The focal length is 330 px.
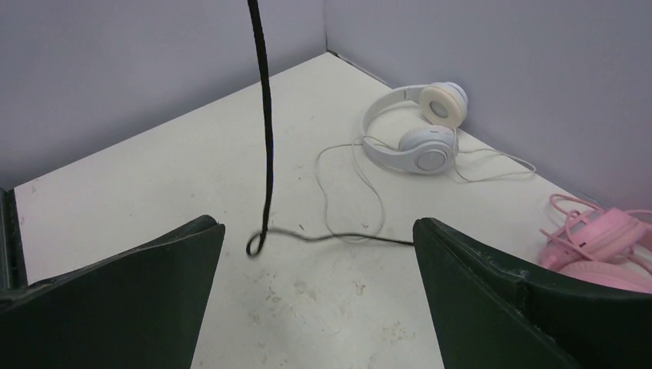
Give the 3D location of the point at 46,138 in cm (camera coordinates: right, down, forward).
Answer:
(-50.8, -8.3, 60.4)

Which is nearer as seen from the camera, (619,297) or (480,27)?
(619,297)

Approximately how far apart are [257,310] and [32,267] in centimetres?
34.2

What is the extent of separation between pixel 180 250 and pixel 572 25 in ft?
1.687

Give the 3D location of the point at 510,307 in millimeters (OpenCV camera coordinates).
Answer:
(43, 28, 75)

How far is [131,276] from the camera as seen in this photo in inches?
3.27

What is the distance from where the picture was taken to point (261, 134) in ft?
2.098

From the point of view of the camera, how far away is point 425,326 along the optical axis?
1.271 ft

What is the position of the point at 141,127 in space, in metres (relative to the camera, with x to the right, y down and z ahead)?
(-0.383, -0.119, 0.695)

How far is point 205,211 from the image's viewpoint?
1.709 feet

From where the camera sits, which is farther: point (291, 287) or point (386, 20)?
point (386, 20)

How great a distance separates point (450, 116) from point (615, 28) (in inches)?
9.54

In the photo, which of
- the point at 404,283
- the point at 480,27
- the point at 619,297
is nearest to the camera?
the point at 619,297

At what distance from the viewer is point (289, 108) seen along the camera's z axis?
0.691 metres

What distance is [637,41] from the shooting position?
1.210 ft

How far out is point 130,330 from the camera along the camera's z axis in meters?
0.081

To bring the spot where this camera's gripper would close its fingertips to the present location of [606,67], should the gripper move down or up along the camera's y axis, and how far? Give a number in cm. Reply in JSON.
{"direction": "up", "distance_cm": 16.0}

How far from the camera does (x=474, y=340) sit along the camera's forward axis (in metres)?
0.094

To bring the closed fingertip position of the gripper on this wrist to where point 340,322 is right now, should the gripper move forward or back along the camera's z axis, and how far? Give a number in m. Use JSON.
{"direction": "forward", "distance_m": 0.246}

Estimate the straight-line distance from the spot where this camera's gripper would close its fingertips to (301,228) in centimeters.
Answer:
34.5

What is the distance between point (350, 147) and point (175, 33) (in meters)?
0.402

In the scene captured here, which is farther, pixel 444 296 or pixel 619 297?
pixel 444 296

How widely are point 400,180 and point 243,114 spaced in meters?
0.351

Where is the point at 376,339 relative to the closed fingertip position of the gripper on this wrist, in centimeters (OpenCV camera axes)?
(6.3, 16.0, 23.2)

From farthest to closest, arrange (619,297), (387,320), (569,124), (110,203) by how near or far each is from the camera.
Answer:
(110,203) > (569,124) > (387,320) > (619,297)

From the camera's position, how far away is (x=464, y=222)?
48.0cm

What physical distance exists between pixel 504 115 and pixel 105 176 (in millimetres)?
694
